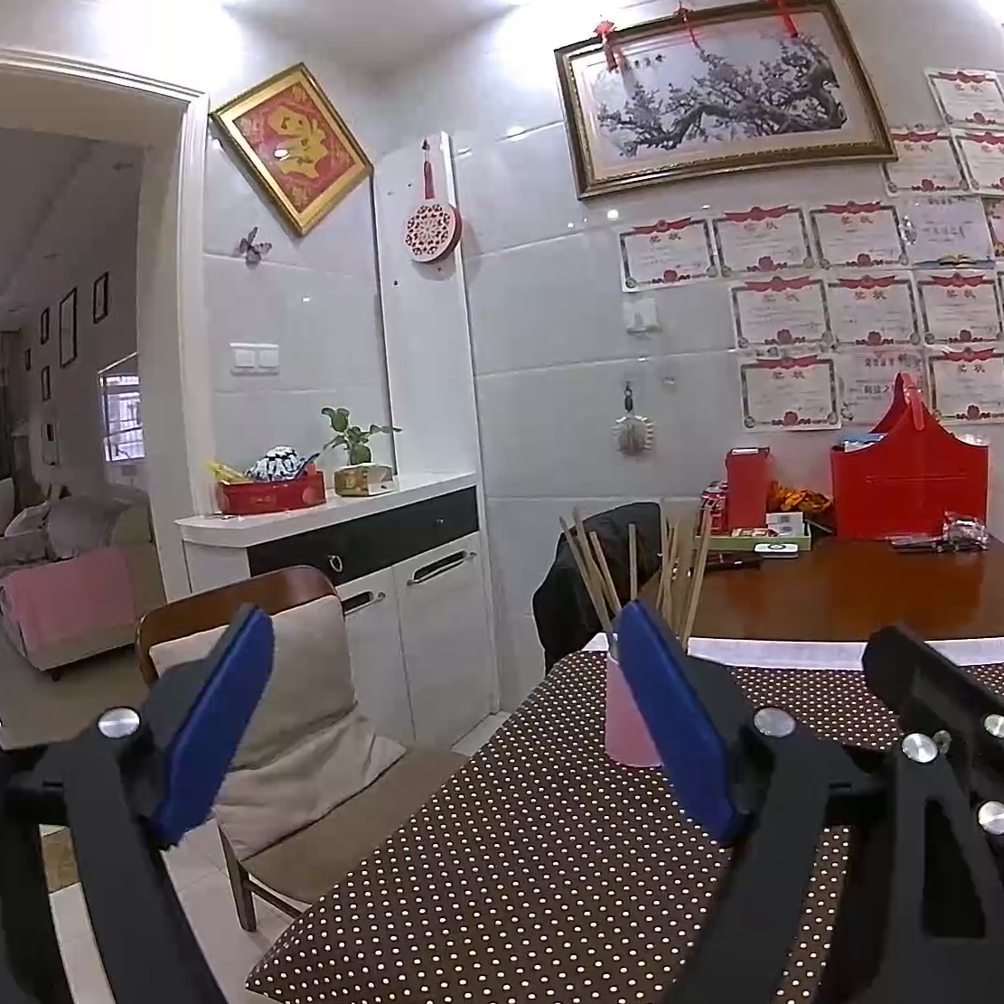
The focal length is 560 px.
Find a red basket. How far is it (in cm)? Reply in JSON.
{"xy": [304, 490], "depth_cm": 133.7}
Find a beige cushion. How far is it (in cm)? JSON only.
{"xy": [310, 751], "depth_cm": 89.7}
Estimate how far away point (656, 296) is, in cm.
144.5
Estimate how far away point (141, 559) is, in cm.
254.4
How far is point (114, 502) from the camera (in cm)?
291.8
